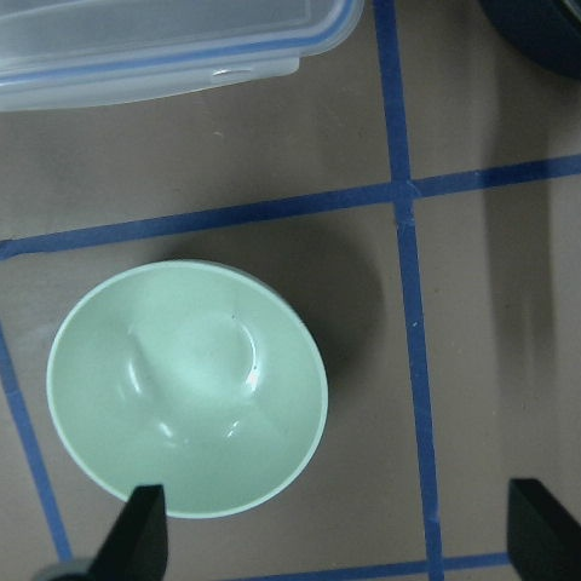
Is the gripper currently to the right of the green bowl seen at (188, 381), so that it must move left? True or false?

True

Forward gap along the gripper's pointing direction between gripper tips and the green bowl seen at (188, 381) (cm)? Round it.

It's 16 centimeters.

